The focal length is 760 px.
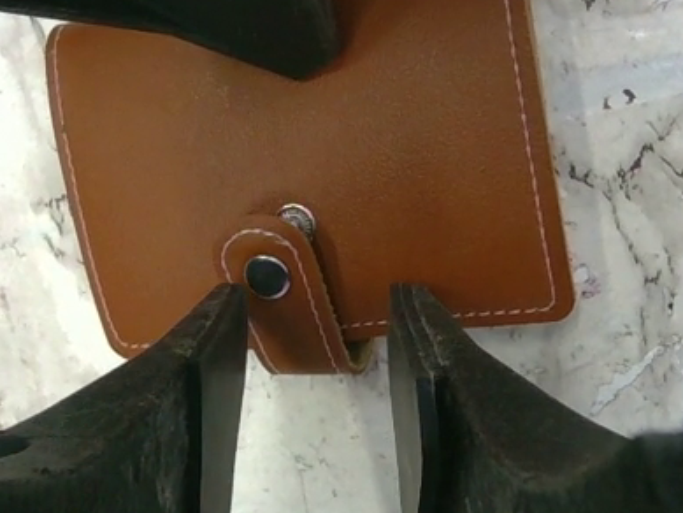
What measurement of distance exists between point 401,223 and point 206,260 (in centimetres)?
4.3

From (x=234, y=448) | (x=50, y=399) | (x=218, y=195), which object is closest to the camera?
(x=234, y=448)

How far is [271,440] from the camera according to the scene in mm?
188

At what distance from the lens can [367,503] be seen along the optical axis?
182mm

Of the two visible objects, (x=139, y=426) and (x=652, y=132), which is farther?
(x=652, y=132)

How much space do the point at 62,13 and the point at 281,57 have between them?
3.8 cm

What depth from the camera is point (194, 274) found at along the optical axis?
16.4 cm

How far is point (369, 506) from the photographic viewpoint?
18.2cm

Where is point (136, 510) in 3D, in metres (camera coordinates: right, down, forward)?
(-0.020, 0.025, 0.076)

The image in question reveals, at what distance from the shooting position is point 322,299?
15.2cm

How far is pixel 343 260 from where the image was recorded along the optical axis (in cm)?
15.3

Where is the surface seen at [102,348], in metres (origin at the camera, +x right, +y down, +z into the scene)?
(-0.062, 0.024, 0.201)

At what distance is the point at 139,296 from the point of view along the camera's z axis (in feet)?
0.56

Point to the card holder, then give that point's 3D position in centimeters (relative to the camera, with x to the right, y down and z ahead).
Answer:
(306, 155), at (-0.7, -2.0, 15.0)

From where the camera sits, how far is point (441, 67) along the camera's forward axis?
138mm

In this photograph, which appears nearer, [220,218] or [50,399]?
[220,218]

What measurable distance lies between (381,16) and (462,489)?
0.308ft
